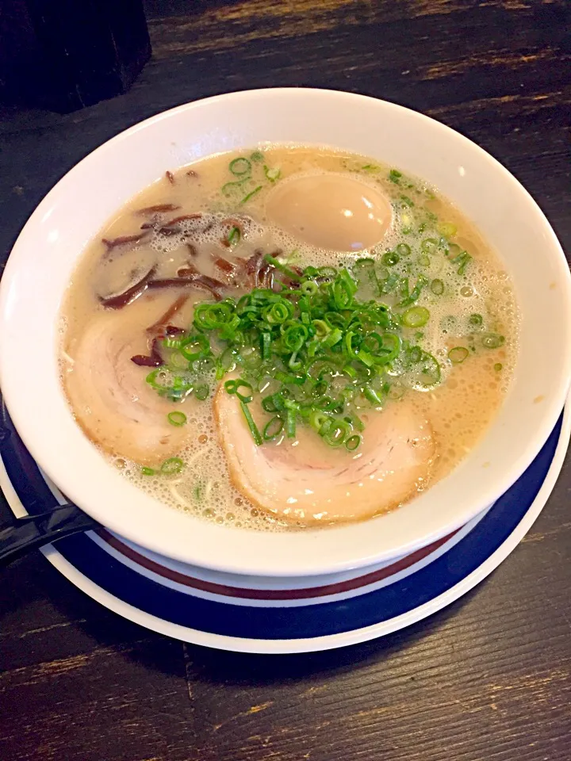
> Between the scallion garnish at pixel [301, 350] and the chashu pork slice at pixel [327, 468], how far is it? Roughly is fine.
4 centimeters
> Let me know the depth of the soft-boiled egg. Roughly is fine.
34 centimeters
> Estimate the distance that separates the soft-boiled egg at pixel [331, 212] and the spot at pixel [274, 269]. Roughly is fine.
3 centimeters
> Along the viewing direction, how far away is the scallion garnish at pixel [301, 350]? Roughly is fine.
30 centimeters
